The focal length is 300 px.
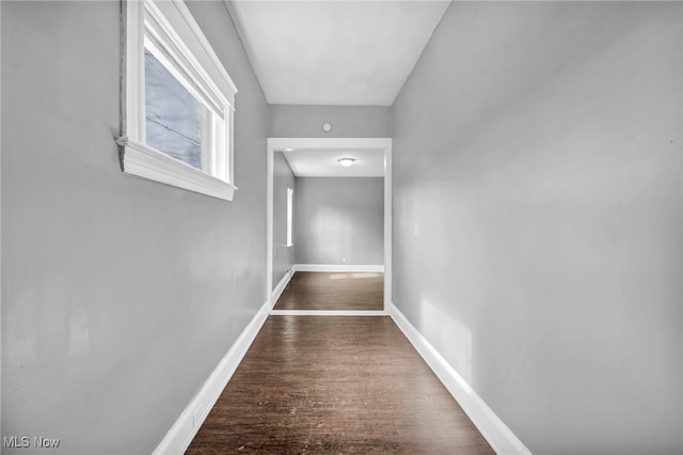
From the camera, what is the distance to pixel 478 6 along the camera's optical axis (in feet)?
5.77

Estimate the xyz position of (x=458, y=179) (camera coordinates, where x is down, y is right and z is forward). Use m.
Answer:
(-0.31, 0.77, 2.01)

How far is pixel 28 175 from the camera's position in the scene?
0.70 metres

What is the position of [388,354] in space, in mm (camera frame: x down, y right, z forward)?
(1107, 416, 2656)

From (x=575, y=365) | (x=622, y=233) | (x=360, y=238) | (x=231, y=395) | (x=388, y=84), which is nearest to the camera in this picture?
(x=622, y=233)

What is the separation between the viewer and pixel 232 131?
2346 millimetres

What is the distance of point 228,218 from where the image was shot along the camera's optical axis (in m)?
2.23

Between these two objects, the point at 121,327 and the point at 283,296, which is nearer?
the point at 121,327

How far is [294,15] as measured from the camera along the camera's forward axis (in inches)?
89.5

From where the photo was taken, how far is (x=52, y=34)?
0.76 metres

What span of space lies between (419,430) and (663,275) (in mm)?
1381

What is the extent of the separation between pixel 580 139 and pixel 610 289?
509 millimetres

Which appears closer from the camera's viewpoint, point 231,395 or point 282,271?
point 231,395

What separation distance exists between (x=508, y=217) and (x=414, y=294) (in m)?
1.63

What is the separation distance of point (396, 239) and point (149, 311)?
284 cm

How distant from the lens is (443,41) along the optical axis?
7.45ft

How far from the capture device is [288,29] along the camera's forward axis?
8.03ft

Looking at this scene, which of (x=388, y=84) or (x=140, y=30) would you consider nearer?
(x=140, y=30)

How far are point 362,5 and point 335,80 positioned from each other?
3.69 ft

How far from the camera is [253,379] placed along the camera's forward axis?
85.4 inches

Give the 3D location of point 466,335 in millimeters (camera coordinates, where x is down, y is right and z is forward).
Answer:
(661, 765, 1851)

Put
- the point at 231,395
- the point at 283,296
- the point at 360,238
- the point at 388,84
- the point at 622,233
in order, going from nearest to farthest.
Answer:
the point at 622,233
the point at 231,395
the point at 388,84
the point at 283,296
the point at 360,238

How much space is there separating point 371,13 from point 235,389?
2.84 m
